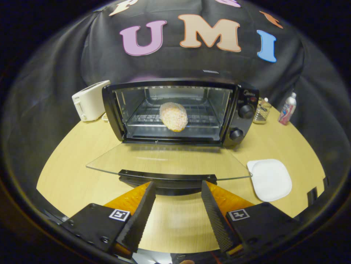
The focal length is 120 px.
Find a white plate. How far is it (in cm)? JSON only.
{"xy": [270, 179], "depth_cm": 22.2}
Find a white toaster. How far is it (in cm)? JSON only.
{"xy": [90, 101], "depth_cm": 36.3}
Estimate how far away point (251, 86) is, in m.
0.20
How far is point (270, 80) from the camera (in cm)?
53.8
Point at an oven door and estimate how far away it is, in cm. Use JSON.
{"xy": [168, 161], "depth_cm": 28.6}
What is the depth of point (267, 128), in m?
0.41
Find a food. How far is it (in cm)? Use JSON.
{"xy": [173, 116], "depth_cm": 24.2}
